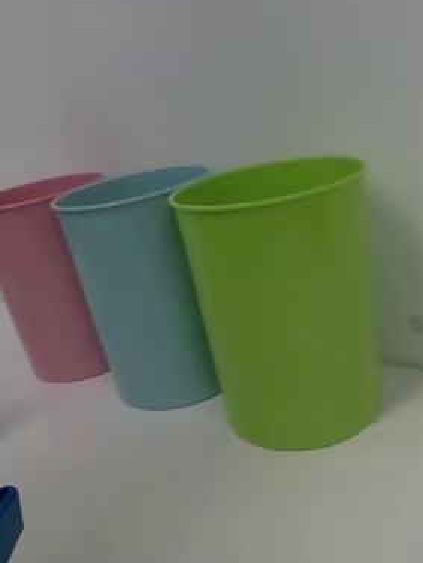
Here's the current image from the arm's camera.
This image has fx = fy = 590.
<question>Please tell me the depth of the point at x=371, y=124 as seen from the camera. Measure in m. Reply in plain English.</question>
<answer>The point at x=371, y=124 is at a depth of 0.528 m.</answer>
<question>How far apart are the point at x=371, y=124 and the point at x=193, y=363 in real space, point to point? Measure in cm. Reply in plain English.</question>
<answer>The vector from the point at x=371, y=124 to the point at x=193, y=363 has a length of 28.3 cm.</answer>
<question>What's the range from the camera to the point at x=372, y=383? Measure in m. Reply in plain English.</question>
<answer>From where the picture was taken, the point at x=372, y=383 is about 0.515 m away.</answer>
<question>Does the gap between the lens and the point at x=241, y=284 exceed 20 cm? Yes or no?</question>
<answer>Yes</answer>
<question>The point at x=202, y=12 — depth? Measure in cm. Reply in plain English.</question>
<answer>The point at x=202, y=12 appears at a camera distance of 58.9 cm.</answer>
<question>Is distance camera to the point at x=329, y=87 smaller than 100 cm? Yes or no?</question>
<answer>Yes</answer>
